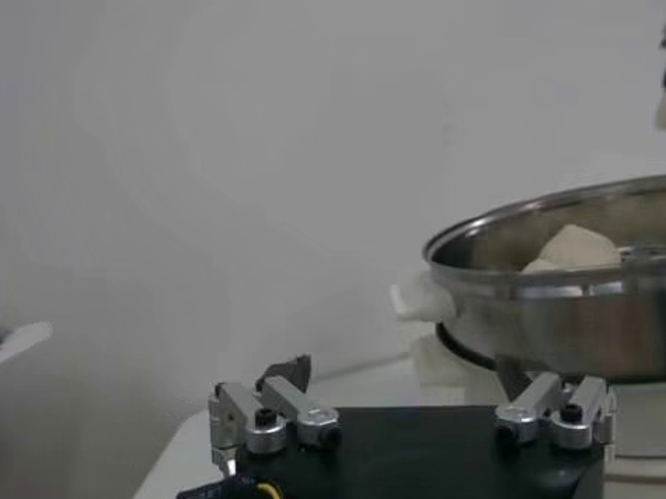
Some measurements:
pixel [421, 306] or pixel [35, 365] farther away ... pixel [35, 365]
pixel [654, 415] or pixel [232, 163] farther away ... pixel [232, 163]
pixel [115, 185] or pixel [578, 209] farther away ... pixel [115, 185]
